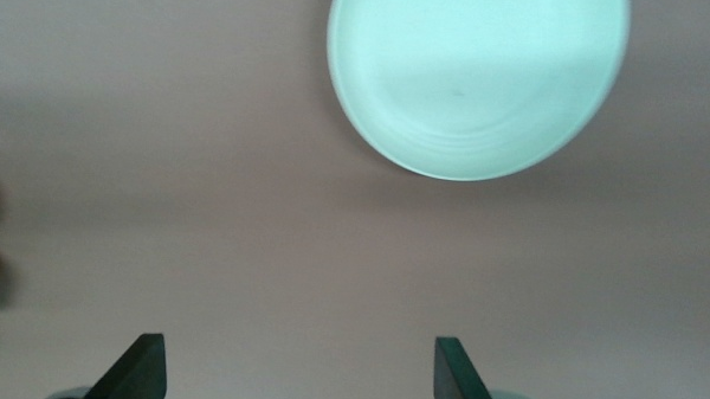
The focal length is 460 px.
<question>To point my fingers straight at the green plate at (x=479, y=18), up or down in my image?</question>
<answer>up</answer>
<question>would 120 millimeters of forward travel leave the gripper short of the green plate
Answer yes or no.</question>
<answer>yes</answer>
<question>What direction, left or right, puts the gripper in line with the green plate?</question>
<answer>right</answer>
